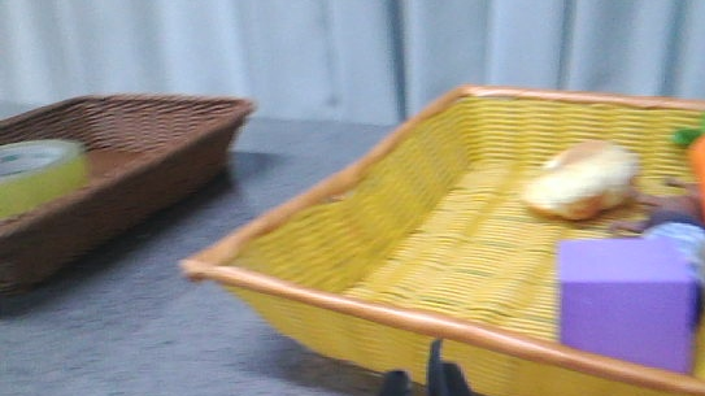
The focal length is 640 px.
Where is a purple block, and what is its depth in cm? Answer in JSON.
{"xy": [627, 290], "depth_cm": 29.4}
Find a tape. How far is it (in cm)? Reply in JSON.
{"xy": [42, 172], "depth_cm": 50.9}
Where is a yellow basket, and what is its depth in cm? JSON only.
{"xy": [417, 247], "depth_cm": 48.5}
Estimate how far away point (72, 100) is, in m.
0.71
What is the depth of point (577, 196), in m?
0.48
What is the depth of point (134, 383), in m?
0.37
